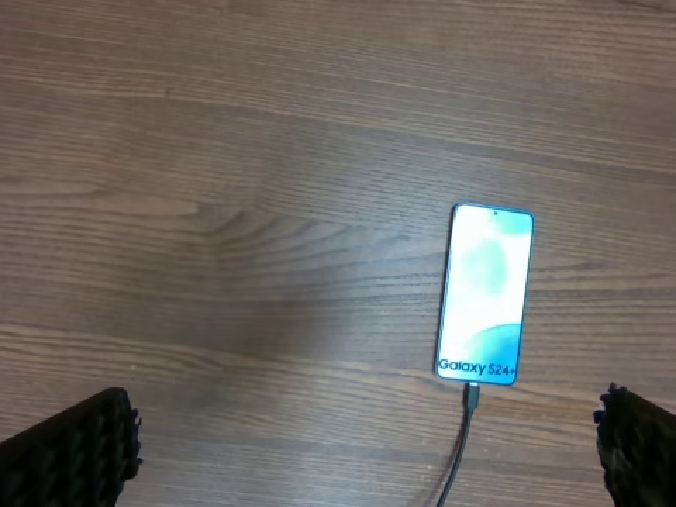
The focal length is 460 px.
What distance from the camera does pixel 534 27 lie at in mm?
423

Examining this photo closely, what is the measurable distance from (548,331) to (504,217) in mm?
114

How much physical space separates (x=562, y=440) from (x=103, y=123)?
49.8 cm

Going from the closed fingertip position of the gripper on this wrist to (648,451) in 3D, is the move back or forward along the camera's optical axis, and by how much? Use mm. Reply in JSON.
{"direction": "back", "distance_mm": 18}

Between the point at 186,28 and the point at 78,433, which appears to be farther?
the point at 186,28

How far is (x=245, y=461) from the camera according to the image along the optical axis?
15.63 inches

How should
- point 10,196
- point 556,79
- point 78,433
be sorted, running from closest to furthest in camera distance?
point 78,433
point 10,196
point 556,79

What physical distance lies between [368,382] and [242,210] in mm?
187

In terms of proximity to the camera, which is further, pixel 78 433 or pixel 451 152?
pixel 451 152

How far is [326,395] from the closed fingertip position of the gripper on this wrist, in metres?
0.320

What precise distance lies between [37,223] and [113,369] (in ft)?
0.454

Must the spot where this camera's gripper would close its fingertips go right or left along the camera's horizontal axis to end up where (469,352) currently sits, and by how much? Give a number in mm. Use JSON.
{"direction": "right", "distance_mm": 115}

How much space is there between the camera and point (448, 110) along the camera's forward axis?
0.416 m

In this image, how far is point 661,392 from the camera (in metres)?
0.422

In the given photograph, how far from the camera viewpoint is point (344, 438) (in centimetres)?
40.2

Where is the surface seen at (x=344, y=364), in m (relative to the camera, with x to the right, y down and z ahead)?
(0.006, 0.097, 0.404)

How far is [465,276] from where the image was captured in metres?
0.405

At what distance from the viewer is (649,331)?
1.386ft

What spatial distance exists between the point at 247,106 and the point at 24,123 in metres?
0.186

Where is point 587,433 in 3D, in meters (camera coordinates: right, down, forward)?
(0.234, 0.168, 0.416)

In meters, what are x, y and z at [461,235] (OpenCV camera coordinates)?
(0.110, -0.016, 0.405)

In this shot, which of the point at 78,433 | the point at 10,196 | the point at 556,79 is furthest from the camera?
the point at 556,79

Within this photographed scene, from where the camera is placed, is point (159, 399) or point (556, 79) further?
point (556, 79)

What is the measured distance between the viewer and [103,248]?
1.293 ft

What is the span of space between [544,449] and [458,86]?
345mm

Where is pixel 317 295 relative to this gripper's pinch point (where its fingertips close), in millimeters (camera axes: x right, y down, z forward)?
(-20, 3, 309)

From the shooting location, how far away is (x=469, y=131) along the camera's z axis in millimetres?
417
